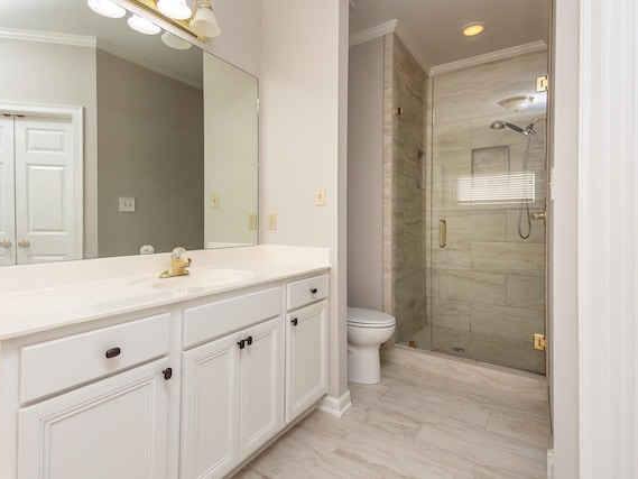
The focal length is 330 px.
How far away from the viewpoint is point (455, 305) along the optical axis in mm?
3323

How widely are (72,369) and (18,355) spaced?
0.12 metres

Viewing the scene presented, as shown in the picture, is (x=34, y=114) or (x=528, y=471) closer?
(x=34, y=114)

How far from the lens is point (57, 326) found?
30.8 inches

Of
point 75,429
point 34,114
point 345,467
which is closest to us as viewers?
point 75,429

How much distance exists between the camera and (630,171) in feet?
3.13

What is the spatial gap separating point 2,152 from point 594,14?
1940mm

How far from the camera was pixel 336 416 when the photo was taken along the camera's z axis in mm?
1880

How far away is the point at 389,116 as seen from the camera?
8.58 feet

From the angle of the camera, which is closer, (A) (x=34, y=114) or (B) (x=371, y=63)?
(A) (x=34, y=114)

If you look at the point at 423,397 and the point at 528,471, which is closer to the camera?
the point at 528,471

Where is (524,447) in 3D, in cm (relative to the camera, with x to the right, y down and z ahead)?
(101, 103, 165)

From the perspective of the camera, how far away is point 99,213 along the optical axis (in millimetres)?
1362

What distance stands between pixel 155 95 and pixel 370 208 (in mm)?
1716

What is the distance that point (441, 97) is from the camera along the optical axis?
131 inches

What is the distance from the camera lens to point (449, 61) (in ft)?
10.4

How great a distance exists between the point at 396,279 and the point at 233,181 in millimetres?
1519

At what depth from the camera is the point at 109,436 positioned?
0.90 metres

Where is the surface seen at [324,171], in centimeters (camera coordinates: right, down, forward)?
(3, -40, 192)

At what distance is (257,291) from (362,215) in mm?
1539

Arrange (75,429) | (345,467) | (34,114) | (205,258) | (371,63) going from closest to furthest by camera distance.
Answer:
(75,429) < (34,114) < (345,467) < (205,258) < (371,63)

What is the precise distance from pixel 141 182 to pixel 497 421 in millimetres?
2262

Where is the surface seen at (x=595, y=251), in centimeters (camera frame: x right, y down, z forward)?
(84, 4, 101)
